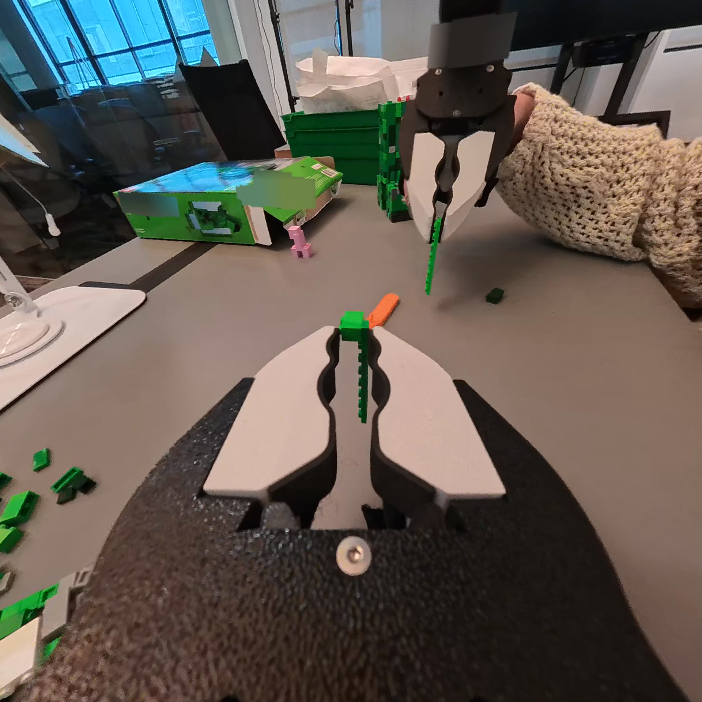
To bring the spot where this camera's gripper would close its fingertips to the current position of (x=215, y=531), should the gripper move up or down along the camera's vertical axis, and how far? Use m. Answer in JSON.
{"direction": "down", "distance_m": 0.044}

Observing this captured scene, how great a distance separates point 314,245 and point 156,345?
252 millimetres

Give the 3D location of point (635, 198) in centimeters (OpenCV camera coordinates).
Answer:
(27.1, -14.5, 28.1)

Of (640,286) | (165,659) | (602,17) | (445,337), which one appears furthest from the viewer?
(602,17)

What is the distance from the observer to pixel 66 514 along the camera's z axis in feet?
0.591

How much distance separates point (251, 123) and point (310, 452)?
5.523ft

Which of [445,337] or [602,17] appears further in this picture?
[602,17]

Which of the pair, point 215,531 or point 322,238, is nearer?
point 215,531

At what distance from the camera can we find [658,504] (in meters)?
0.153

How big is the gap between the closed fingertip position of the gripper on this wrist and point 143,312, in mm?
320

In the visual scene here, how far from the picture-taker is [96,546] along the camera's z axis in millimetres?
165

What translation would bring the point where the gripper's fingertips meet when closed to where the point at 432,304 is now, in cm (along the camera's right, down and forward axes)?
(8.3, -3.9, 15.7)

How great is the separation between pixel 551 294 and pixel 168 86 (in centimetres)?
439.8

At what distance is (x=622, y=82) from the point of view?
1.973 m

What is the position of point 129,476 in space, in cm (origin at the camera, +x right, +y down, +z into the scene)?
(-14.7, 8.3, 19.5)

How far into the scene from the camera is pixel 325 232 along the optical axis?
18.50 inches

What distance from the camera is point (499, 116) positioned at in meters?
0.236

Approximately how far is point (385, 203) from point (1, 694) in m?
0.584

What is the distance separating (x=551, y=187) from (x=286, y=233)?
0.363 meters

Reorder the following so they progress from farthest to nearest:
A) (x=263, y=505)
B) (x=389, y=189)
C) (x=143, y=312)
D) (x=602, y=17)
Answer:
(x=602, y=17)
(x=389, y=189)
(x=143, y=312)
(x=263, y=505)

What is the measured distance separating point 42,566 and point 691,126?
4614 millimetres

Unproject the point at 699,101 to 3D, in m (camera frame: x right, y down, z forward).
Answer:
(3.017, -2.157, 2.546)

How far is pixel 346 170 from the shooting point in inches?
25.26

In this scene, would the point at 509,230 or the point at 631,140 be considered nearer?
the point at 631,140

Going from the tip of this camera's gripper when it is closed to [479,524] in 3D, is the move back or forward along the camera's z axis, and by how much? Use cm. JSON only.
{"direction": "back", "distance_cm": 8.6}

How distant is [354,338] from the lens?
14.0cm

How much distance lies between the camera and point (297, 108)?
136.85 inches
